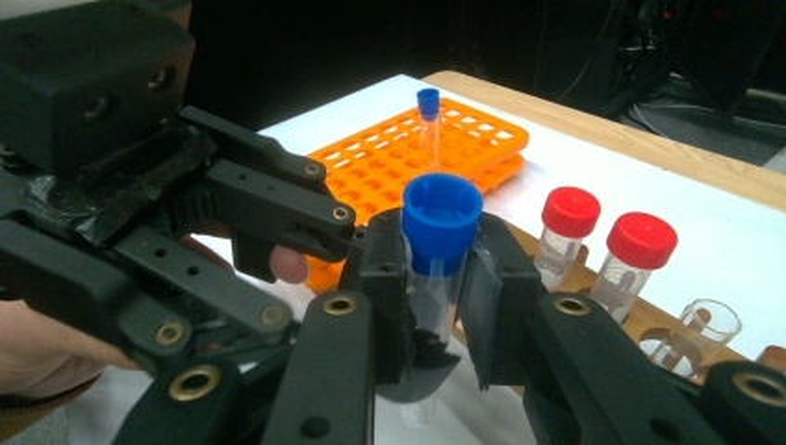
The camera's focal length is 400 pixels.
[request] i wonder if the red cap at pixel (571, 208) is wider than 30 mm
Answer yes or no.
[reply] No.
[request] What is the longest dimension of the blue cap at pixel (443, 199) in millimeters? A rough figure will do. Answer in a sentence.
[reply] I make the blue cap at pixel (443, 199) about 19 mm.
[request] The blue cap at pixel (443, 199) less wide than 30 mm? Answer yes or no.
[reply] Yes.
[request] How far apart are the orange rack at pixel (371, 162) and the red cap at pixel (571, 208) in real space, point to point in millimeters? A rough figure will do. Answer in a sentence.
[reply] That's roughly 225 mm.
